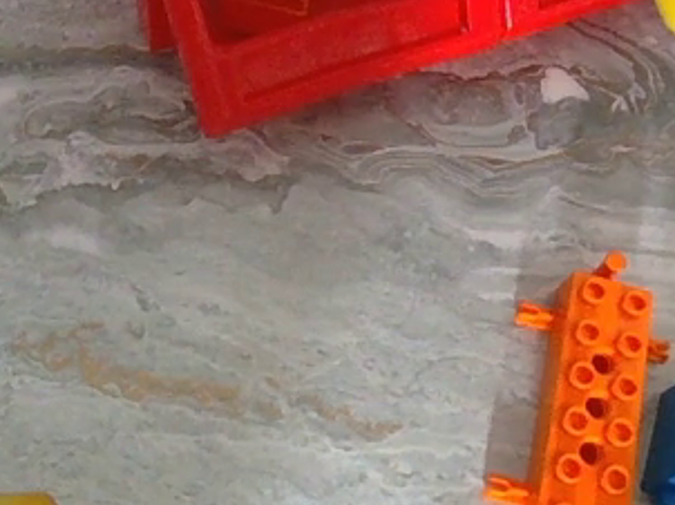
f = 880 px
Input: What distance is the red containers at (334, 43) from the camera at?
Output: 31.0 centimetres.
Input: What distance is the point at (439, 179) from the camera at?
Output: 34.0 centimetres.
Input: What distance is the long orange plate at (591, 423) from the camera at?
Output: 28.9 centimetres.
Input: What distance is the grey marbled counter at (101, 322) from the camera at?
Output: 30.3 centimetres.
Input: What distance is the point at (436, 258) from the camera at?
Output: 32.7 centimetres.
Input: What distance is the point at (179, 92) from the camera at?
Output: 34.0 centimetres.
